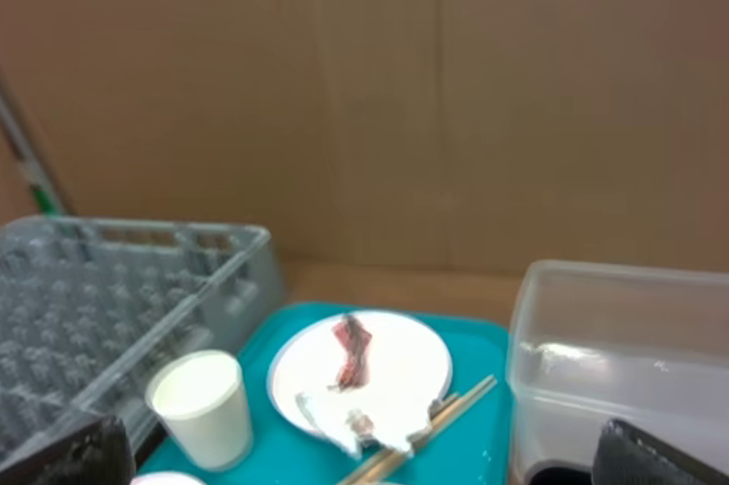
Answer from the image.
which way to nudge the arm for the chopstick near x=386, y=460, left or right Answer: right
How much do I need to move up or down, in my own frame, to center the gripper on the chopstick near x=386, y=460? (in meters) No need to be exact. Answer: down by 0.26 metres
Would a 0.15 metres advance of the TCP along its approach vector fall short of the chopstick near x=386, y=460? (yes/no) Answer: yes
